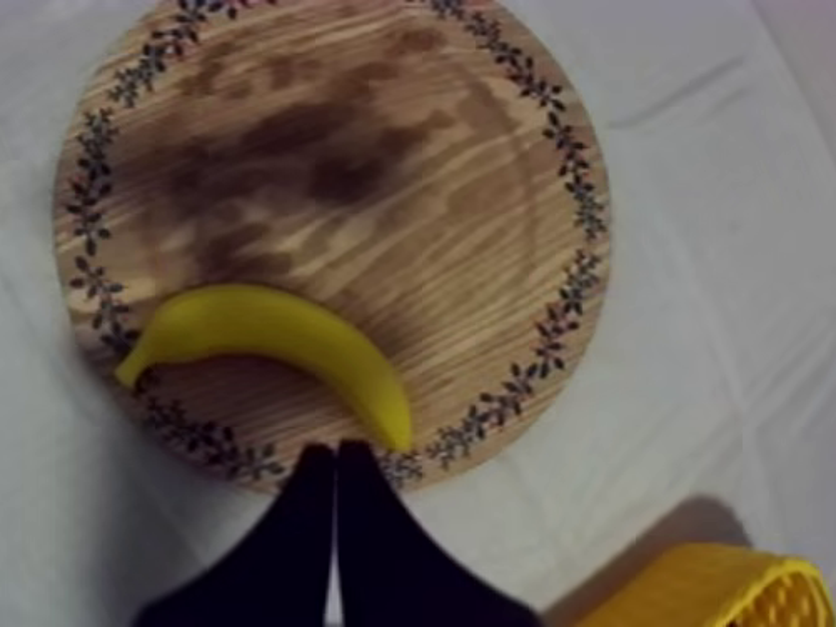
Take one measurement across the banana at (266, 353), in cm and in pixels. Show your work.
Real span ≈ 12.4 cm
Edges: (145, 325), (400, 384)
Span in pixels = √((400 - 145)² + (384 - 325)²) = 262 px
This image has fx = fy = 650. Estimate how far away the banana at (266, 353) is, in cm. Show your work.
Depth = focal length × real span / span in pixels = 650 × 12.4 / 262 = 30.8 cm
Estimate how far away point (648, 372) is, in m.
0.371
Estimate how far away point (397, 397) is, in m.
0.307
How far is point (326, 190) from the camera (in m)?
0.332
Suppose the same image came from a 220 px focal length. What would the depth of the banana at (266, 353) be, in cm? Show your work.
Depth = focal length × real span / span in pixels = 220 × 12.4 / 262 = 10.4 cm
